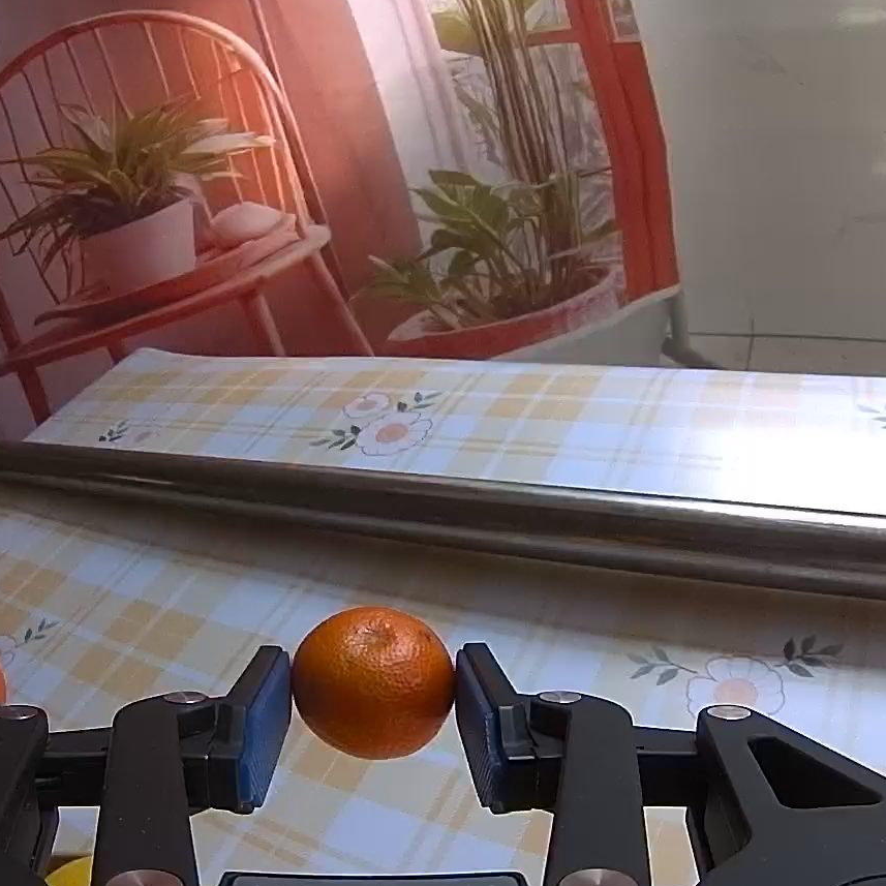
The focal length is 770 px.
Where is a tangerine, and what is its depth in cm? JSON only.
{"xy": [370, 671], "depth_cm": 14.1}
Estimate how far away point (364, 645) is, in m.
0.144
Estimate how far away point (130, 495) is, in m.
0.398
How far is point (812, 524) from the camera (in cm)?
21.7
